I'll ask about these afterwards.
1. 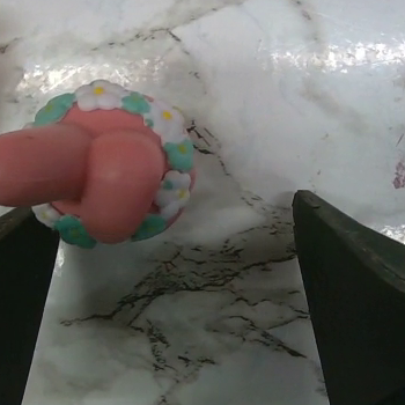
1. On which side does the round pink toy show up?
left
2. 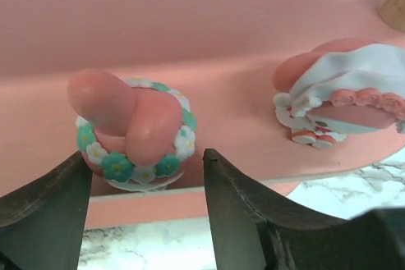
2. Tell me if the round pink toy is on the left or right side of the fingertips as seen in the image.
right
